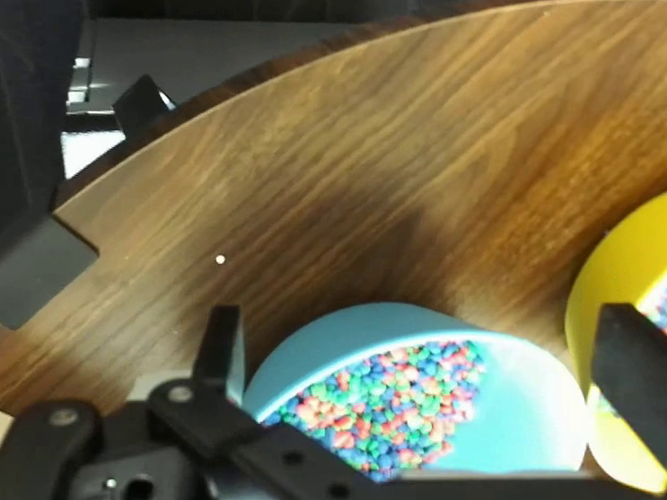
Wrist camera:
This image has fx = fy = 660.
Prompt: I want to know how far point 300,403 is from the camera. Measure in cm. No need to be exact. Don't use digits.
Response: Thirty-one centimetres.

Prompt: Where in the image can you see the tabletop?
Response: 339,193

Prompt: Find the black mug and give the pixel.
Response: Not found.

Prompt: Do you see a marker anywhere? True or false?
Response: False.

